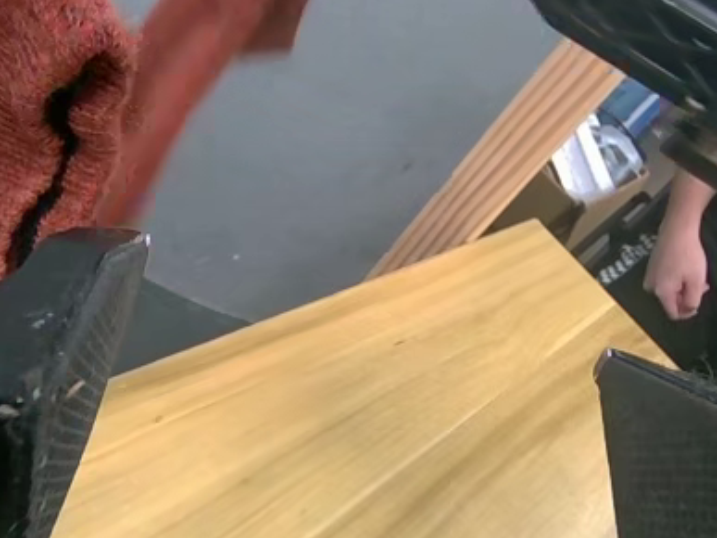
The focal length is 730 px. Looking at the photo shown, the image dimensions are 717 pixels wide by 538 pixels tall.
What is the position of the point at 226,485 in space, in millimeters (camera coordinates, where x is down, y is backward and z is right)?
(91, -302, -56)

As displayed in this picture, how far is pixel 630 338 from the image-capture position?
1.572 ft

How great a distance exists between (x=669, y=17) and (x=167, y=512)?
243 mm

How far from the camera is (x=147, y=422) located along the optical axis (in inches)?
12.38

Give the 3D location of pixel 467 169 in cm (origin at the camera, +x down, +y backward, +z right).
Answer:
(-7.2, -53.3, 7.8)

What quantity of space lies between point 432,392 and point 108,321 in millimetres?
316

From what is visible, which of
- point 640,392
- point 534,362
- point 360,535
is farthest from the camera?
point 534,362

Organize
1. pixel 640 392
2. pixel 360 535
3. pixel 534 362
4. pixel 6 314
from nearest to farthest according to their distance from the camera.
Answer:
1. pixel 6 314
2. pixel 640 392
3. pixel 360 535
4. pixel 534 362

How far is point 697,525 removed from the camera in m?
0.079

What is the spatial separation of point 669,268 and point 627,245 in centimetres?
16.2

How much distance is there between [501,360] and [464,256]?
94mm

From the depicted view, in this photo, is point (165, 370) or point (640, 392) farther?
point (165, 370)

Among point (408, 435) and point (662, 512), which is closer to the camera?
point (662, 512)

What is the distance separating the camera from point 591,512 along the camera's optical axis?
35.3cm

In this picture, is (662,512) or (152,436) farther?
(152,436)

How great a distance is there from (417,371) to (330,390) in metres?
0.055

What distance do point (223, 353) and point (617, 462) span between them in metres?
0.281

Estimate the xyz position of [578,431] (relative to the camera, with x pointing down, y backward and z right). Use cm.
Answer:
(8.8, -39.6, 11.9)

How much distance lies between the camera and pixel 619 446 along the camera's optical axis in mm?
98

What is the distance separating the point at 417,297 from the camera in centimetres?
44.2

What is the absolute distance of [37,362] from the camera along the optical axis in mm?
62

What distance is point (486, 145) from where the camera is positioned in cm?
51.6

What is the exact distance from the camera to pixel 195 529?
0.928 ft
